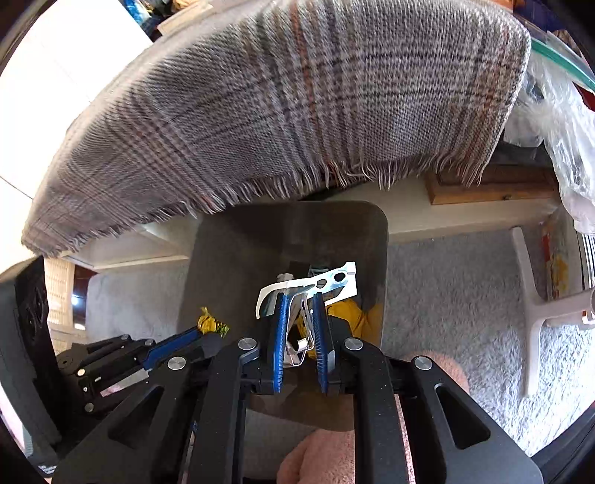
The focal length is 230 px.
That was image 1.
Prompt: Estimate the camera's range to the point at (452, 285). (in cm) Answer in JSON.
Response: {"answer_cm": 33.0}

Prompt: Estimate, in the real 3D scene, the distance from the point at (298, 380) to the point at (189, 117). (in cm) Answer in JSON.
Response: {"answer_cm": 29.6}

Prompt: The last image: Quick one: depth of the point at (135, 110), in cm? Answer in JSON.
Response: {"answer_cm": 9.8}

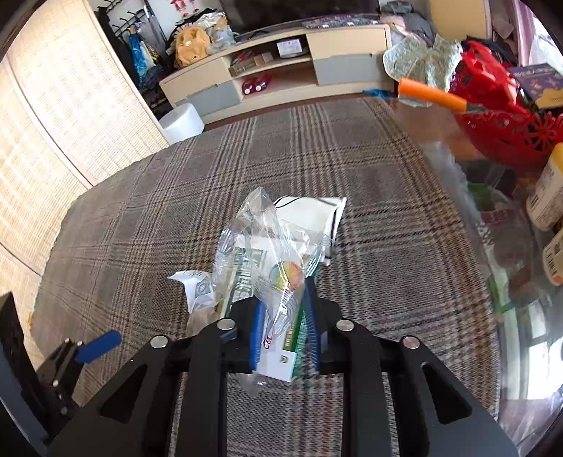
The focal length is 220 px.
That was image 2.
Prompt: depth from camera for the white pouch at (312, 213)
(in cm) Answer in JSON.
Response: {"answer_cm": 16.0}

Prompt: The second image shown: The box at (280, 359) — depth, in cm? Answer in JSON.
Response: {"answer_cm": 11.9}

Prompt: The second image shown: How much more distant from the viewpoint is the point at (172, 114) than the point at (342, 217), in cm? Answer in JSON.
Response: {"answer_cm": 91.6}

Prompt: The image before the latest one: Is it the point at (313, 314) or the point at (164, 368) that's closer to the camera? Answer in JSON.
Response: {"answer": "point at (164, 368)"}

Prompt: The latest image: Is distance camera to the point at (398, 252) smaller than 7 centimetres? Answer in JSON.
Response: {"answer": false}

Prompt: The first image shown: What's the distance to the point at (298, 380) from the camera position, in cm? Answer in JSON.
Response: {"answer_cm": 25.6}

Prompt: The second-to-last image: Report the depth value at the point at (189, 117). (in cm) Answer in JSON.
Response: {"answer_cm": 11.5}

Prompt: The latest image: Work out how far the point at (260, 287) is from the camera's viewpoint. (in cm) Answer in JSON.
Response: {"answer_cm": 11.2}

